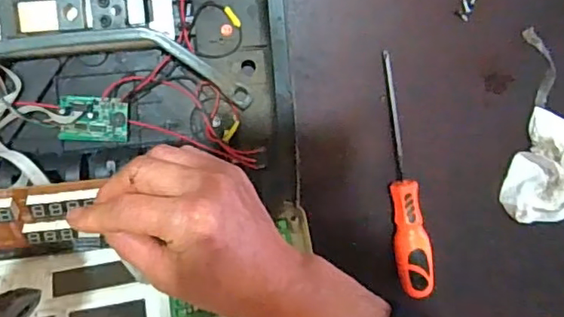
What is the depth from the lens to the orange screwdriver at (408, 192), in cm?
50.1
